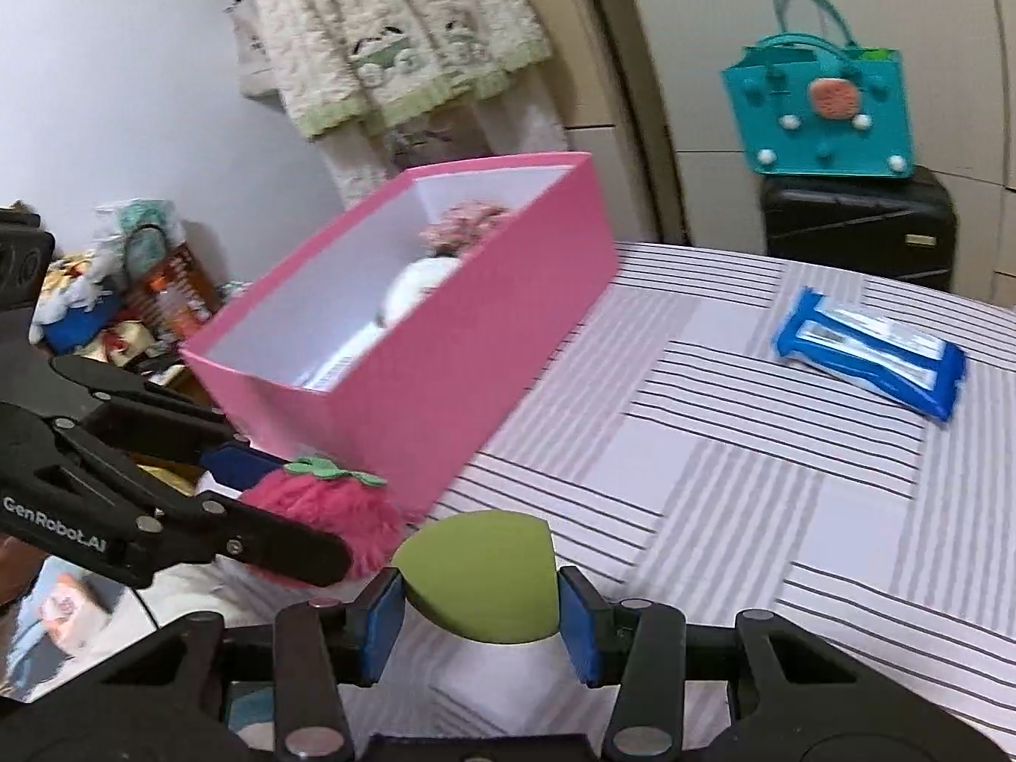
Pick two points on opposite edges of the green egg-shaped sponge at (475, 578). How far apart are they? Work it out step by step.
True size ≈ 3.5 cm
Edges: (470, 513), (480, 641)
Size in the image = √((480 − 470)² + (641 − 513)²) = 128 px
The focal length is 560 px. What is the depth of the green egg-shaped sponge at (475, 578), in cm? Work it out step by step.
Depth = focal length × true size ÷ size in the image = 560 × 3.5 ÷ 128 = 15.3 cm
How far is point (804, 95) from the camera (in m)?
0.602
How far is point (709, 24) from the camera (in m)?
0.709
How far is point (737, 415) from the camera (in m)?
0.303
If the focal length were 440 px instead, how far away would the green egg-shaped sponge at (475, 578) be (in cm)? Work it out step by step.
Depth = focal length × true size ÷ size in the image = 440 × 3.5 ÷ 128 = 12.0 cm
